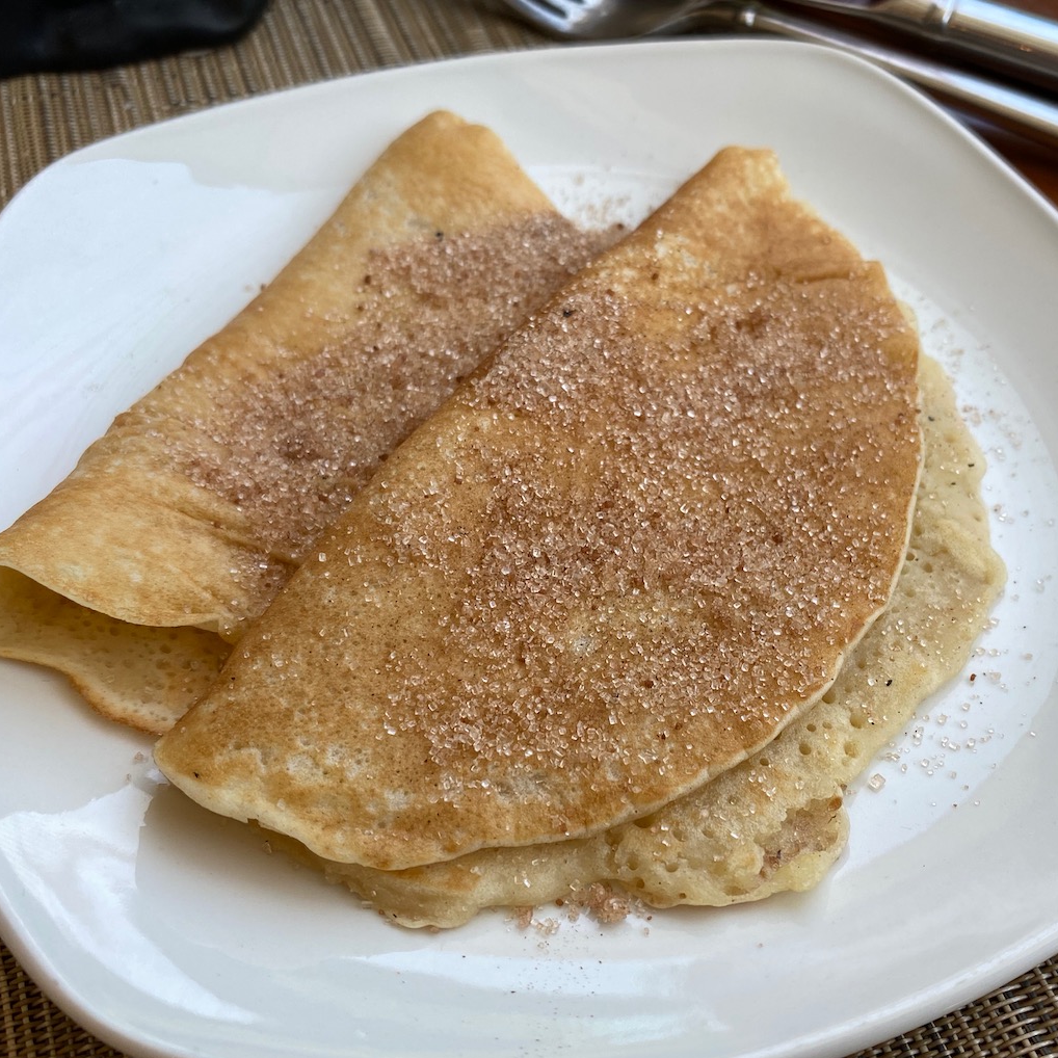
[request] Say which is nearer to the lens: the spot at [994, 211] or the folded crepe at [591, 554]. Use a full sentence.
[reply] Comparing how far the spot at [994, 211] and the folded crepe at [591, 554] are from the camera, the nearer is the folded crepe at [591, 554].
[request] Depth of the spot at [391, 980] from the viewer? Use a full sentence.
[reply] From the look of it, the spot at [391, 980] is 263 millimetres from the camera.
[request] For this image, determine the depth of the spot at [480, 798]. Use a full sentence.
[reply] From where the picture was taken, the spot at [480, 798] is about 274 millimetres away.
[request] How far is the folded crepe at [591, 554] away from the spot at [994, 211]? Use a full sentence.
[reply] The Euclidean distance from the folded crepe at [591, 554] to the spot at [994, 211] measures 147 millimetres.
